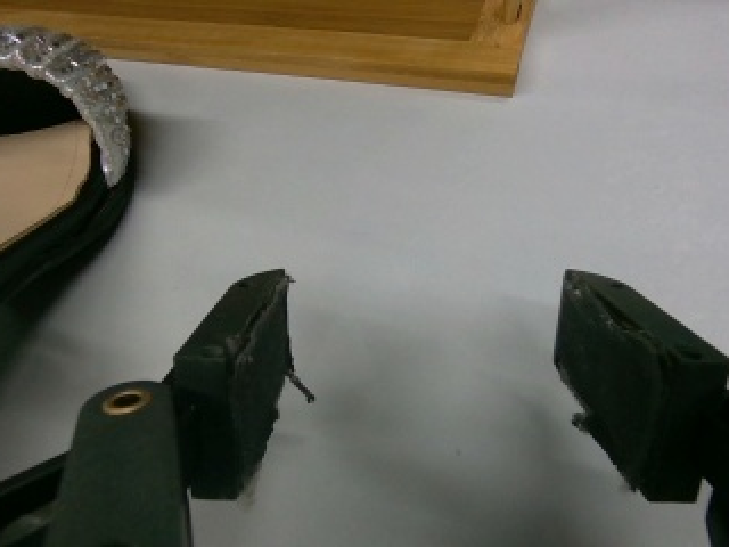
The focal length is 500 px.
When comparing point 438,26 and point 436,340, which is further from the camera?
point 438,26

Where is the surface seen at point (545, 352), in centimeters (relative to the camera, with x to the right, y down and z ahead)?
(4.5, 2.0, 12.2)

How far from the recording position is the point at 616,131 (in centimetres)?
16.5

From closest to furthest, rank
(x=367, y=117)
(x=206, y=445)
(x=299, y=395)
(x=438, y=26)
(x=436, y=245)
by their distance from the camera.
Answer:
(x=206, y=445)
(x=299, y=395)
(x=436, y=245)
(x=367, y=117)
(x=438, y=26)

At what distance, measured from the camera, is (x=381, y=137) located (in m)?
0.177

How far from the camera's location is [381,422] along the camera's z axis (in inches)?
4.60

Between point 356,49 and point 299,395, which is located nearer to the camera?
point 299,395

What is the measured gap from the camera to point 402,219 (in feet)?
0.503

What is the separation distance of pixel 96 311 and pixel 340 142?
9.6 cm

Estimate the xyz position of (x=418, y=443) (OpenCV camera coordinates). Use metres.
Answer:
(0.012, 0.039, 0.113)

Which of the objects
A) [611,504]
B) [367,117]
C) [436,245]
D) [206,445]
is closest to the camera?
[206,445]

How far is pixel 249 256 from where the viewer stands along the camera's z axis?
0.152 metres

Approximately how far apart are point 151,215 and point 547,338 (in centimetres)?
13.1

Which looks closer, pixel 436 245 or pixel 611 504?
pixel 611 504

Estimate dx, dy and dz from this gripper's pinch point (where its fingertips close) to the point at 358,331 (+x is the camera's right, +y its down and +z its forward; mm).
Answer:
(-14, 9, 20)

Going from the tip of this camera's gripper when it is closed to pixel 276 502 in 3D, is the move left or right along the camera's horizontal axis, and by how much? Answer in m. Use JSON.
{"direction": "left", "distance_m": 0.032}

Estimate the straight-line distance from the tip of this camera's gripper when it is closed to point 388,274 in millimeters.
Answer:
31

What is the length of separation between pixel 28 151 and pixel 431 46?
0.149m

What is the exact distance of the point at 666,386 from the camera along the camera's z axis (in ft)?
0.213

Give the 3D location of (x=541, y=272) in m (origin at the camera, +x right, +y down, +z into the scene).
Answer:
(0.049, 0.000, 0.136)

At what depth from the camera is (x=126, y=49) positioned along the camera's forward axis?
227 mm

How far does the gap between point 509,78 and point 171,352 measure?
0.145m

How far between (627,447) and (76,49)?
0.179m

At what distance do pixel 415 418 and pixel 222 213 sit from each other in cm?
9.3

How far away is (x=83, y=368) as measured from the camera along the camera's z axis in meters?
0.136

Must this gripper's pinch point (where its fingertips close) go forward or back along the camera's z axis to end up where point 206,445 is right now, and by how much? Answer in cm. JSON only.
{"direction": "back", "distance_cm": 4.4}

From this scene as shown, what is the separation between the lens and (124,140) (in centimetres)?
16.5
